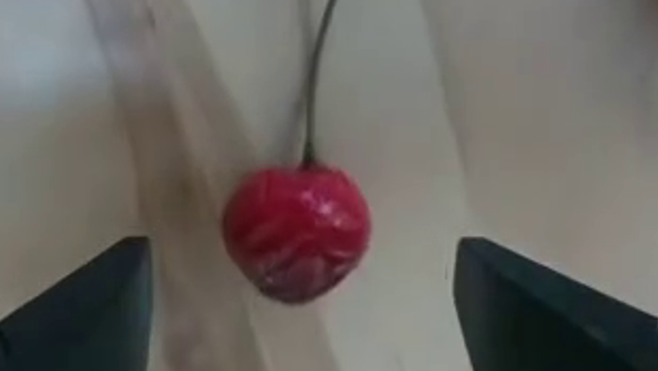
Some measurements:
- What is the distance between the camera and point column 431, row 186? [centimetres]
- 12.7 cm
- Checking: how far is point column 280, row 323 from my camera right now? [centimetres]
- 12.8 cm
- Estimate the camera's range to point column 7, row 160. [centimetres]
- 11.3 cm
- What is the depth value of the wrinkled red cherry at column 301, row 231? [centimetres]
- 10.9 cm
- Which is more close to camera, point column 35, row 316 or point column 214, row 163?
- Point column 35, row 316
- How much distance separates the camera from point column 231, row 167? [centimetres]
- 12.0 cm
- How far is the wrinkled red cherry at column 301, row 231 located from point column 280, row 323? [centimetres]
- 2.7 cm
